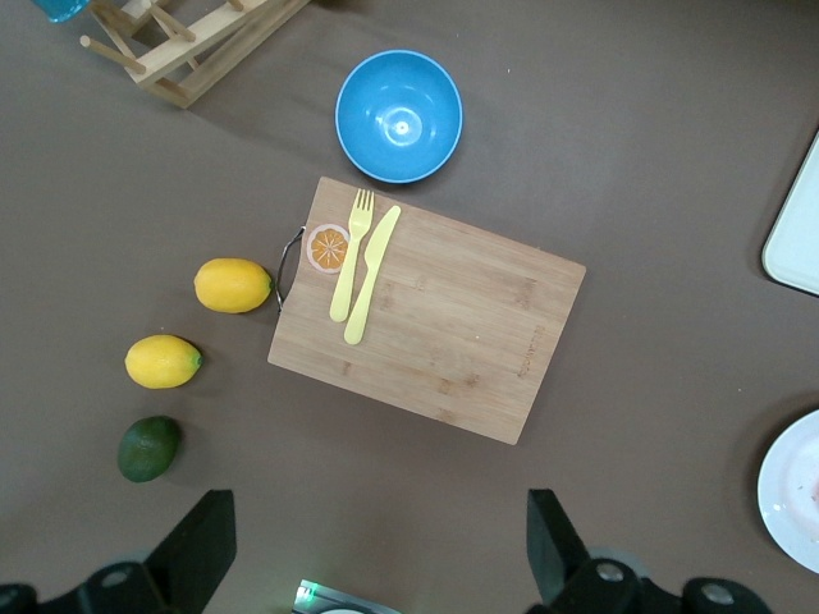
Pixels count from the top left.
To get to the cutting board near (x=470, y=310), must the orange near (x=328, y=239) move right or left in the picture? -> Right
Based on the image, is the orange near (x=328, y=239) less than 1.1 in across? True or false? -> False
How should the orange near (x=328, y=239) be displaced, using the camera's left/right, up/down and forward/back directions, so that it sits where the yellow knife near (x=374, y=255) is? -> Right by 2.1 in, down by 0.7 in and back by 0.0 in
